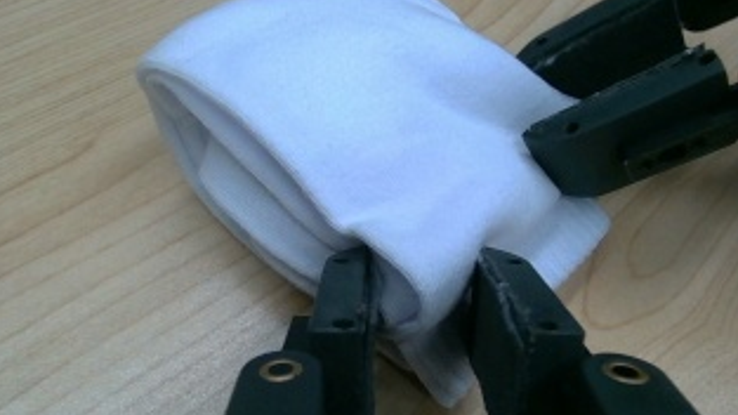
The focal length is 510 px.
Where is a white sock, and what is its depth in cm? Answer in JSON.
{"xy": [369, 130], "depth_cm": 9.0}
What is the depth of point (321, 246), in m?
0.092
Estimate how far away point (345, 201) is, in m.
0.083
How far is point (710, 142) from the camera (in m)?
0.095
